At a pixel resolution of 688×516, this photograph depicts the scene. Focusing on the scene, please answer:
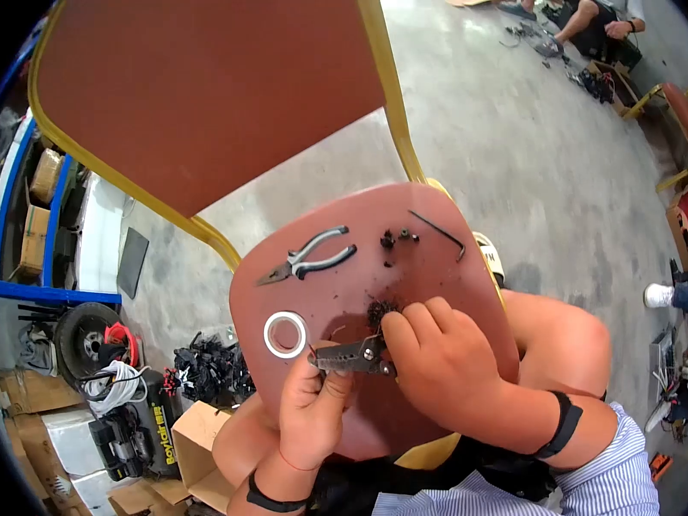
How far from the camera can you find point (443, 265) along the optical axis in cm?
33.1

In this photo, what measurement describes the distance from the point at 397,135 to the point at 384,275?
8.75 inches

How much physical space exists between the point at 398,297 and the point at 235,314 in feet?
0.834

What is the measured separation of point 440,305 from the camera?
0.216 metres

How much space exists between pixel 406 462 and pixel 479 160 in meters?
0.918

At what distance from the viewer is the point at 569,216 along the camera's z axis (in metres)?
0.655

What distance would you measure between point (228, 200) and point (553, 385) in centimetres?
108.9

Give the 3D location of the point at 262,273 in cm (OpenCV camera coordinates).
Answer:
(-12.1, 2.2, 37.9)

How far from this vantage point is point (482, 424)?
0.554ft

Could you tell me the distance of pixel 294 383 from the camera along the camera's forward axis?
0.708 feet

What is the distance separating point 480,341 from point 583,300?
0.820 meters

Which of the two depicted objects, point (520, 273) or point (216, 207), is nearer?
point (520, 273)

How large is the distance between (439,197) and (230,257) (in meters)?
0.374

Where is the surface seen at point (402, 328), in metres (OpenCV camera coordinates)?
(0.047, 0.058, 0.207)

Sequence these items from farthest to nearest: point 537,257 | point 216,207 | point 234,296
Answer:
point 216,207 → point 537,257 → point 234,296

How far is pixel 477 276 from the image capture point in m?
0.316

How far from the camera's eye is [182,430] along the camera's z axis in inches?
21.92

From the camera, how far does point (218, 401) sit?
0.809 m

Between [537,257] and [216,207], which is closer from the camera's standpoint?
[537,257]

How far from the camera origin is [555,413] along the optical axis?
0.151m

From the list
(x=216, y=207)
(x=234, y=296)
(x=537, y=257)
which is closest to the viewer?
(x=234, y=296)

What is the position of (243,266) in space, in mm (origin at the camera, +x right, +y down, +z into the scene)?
(-163, 13, 406)
